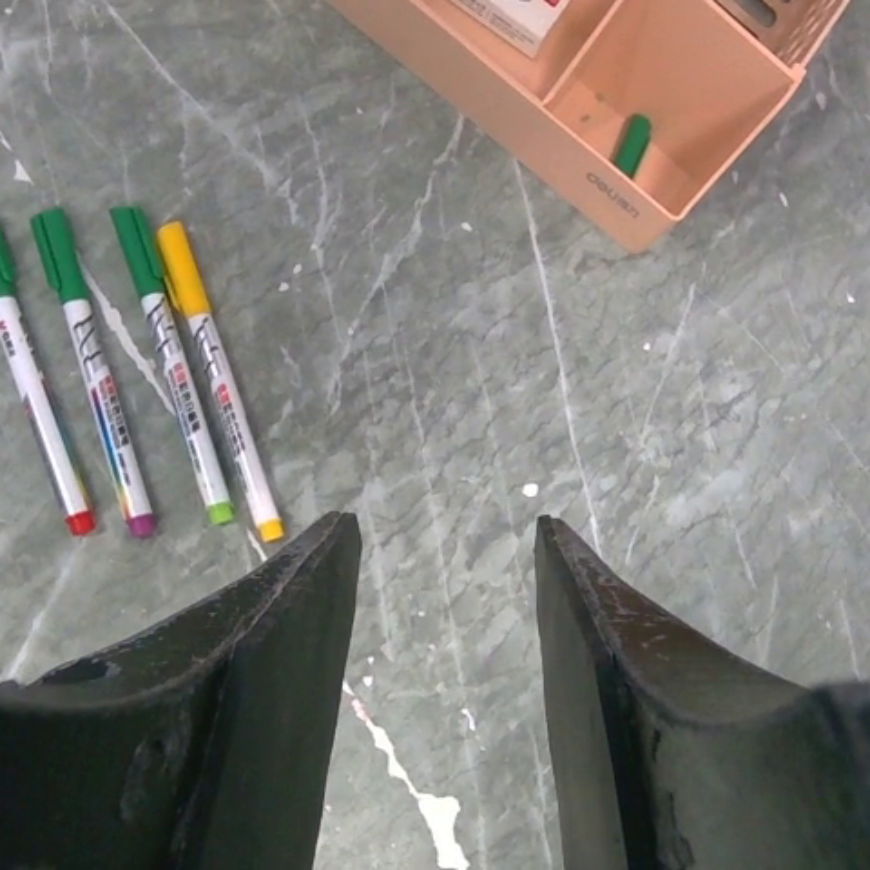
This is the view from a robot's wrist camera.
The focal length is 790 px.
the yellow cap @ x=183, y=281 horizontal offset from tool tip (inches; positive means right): -4.7
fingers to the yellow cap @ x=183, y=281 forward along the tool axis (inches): 7.0
